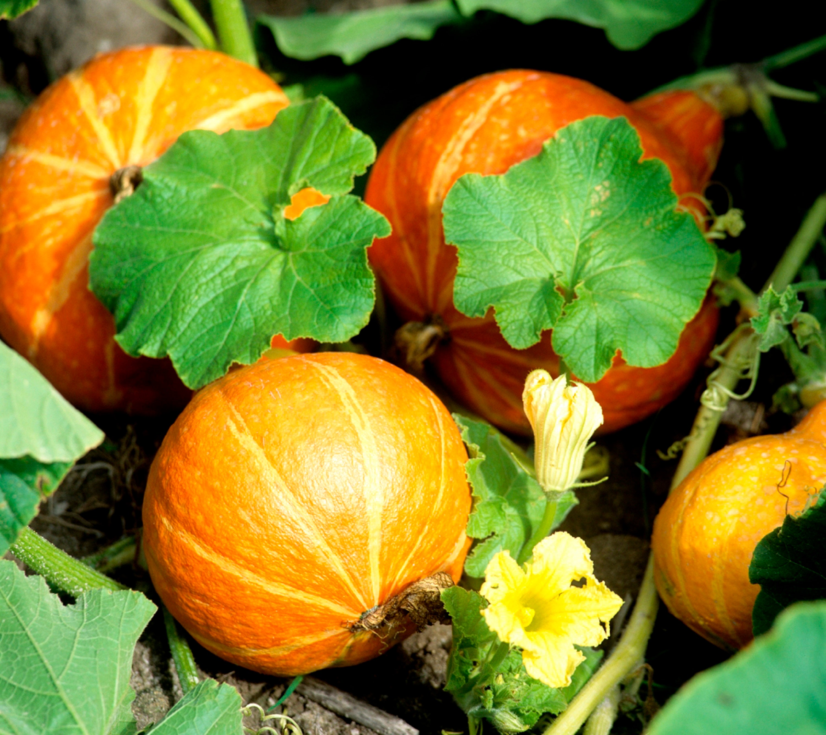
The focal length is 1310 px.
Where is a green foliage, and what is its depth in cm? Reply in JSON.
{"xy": [241, 244], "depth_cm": 65.6}
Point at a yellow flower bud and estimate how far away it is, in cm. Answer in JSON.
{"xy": [559, 427], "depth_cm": 55.5}
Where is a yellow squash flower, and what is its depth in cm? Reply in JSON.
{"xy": [548, 606], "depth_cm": 53.9}
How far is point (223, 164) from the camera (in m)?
0.679
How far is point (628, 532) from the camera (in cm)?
72.2
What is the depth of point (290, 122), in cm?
68.5
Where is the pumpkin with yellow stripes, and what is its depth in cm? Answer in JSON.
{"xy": [496, 146], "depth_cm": 69.3}
